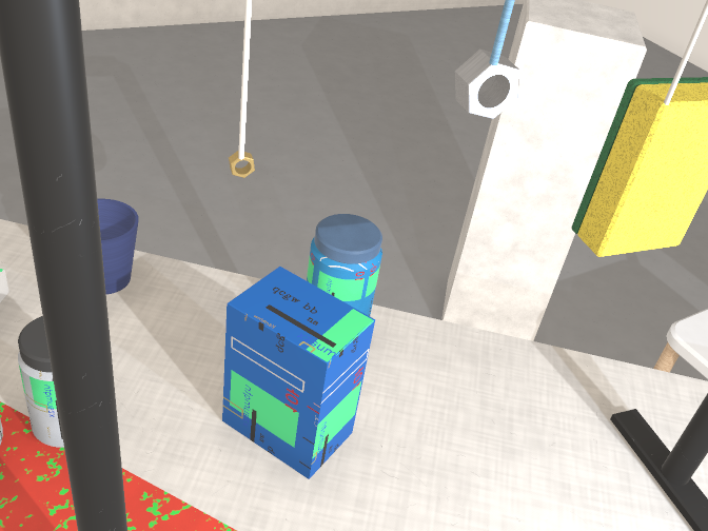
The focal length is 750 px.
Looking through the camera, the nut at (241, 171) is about 31.9 centimetres away.
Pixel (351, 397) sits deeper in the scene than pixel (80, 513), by 23.7 centimetres.
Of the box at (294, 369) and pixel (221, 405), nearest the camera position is the box at (294, 369).
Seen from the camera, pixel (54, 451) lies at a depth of 63.9 centimetres.
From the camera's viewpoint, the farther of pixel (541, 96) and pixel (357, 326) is pixel (541, 96).
